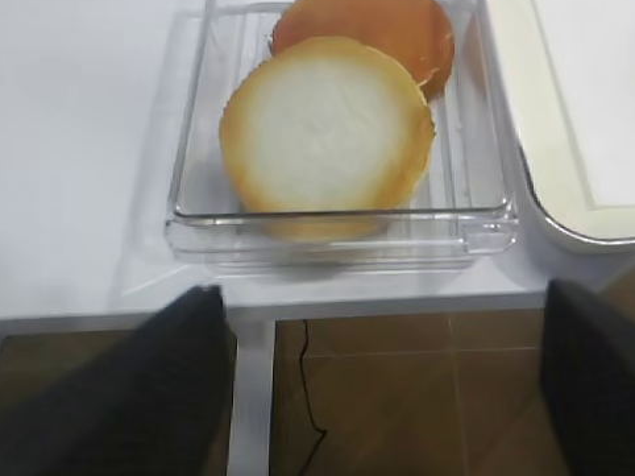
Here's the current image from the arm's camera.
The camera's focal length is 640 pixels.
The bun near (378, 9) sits 258 millimetres from the gripper's fingertips.
